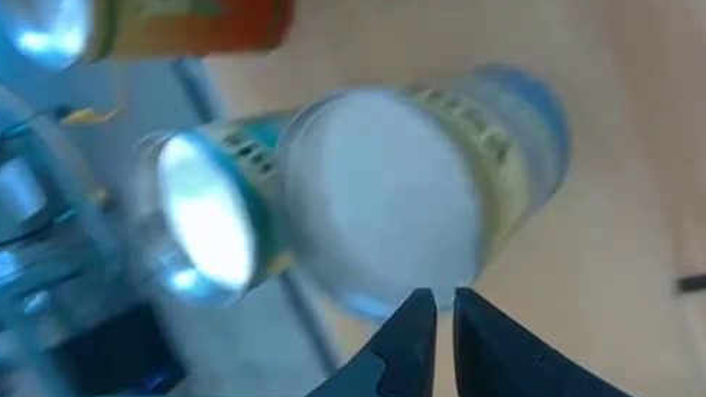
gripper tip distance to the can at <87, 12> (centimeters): 16.0
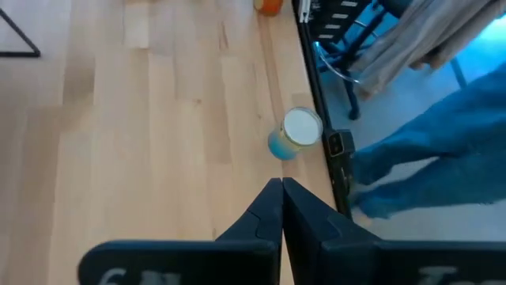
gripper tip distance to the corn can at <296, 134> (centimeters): 30.7
